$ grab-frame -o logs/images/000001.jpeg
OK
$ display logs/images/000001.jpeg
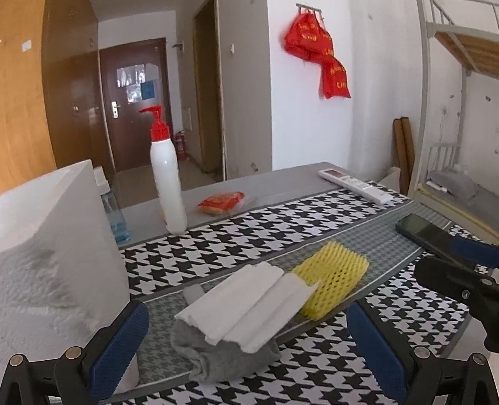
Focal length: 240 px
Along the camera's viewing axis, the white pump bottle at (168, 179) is 312 mm out.
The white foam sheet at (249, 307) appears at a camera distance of 177 mm.
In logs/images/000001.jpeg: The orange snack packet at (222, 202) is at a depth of 393 mm.
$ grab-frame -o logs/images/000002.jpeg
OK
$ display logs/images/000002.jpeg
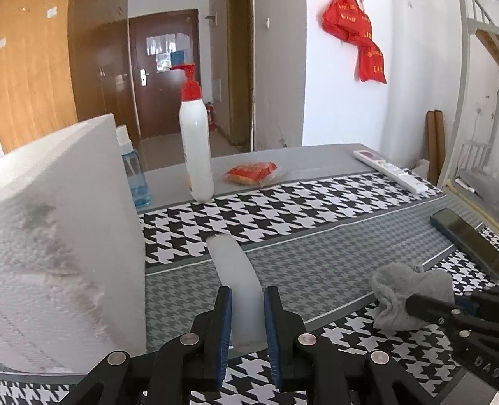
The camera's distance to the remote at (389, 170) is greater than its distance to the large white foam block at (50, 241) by 333 mm.
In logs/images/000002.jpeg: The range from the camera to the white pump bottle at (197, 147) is 295 mm.
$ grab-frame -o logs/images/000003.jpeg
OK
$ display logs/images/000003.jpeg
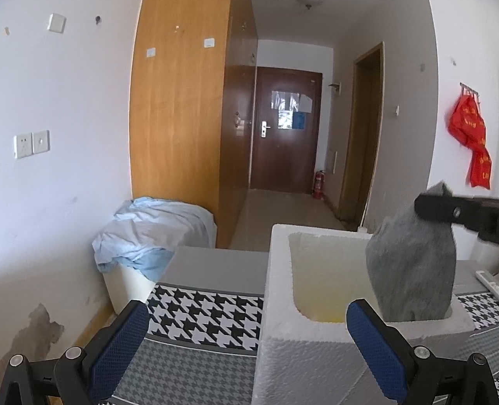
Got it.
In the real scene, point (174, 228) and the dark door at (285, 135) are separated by 2834 mm, point to point.
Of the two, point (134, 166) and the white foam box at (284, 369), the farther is point (134, 166).
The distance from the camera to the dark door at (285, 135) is 3535 mm.
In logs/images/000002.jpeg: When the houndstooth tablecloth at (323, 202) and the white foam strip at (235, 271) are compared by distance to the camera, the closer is the white foam strip.
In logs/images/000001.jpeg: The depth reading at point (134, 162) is 3323 mm.
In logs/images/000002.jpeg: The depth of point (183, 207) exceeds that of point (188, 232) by 49 mm.
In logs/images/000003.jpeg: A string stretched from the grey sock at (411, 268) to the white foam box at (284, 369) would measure 116 mm.
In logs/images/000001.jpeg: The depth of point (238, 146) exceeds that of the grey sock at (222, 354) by 1672 mm.
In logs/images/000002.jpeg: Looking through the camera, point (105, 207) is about 142 mm away.
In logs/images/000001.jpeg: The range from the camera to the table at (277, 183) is 520 mm.
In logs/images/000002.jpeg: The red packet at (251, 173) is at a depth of 367 mm.
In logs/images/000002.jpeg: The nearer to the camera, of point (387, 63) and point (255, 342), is point (255, 342).
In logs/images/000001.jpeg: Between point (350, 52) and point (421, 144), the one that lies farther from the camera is point (350, 52).
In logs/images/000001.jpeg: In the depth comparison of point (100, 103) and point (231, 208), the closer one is point (231, 208).
